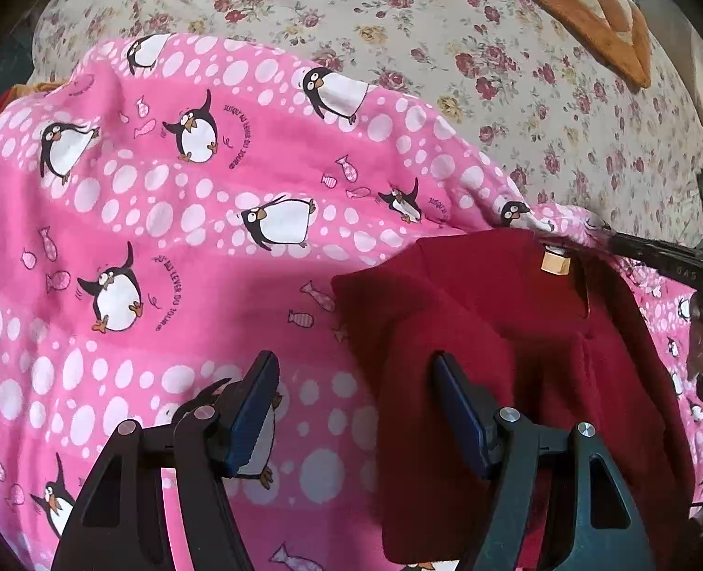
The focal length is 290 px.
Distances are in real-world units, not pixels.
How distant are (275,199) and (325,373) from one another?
13.1 cm

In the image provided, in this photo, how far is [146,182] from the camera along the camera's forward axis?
0.489 ft

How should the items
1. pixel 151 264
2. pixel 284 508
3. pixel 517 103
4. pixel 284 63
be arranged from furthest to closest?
pixel 517 103 → pixel 284 63 → pixel 151 264 → pixel 284 508

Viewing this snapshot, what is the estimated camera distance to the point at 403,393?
105 millimetres

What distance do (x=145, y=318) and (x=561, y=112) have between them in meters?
0.43

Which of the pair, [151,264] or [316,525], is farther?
[151,264]

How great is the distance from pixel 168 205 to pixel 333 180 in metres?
0.13

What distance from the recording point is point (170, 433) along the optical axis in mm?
68

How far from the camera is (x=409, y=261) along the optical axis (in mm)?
178

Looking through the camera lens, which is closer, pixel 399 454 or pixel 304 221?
pixel 399 454

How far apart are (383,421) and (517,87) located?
319mm

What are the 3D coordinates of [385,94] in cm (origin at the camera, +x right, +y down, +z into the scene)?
(2.5, -14.3, 17.9)

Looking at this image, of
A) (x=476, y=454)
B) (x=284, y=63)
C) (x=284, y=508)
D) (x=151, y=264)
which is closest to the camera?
(x=476, y=454)

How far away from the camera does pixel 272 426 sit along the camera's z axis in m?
0.11

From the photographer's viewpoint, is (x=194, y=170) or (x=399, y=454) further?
(x=194, y=170)

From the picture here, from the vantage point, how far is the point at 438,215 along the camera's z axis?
9.39 inches

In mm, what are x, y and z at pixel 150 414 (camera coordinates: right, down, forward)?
(-96, 61, 100)

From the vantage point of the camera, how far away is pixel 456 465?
81 mm

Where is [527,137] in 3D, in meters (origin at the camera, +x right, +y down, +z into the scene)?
(0.183, -0.157, 0.229)

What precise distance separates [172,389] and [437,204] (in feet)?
0.76

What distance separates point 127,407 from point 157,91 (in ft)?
0.75

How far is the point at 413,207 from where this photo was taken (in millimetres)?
239

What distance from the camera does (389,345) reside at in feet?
0.41
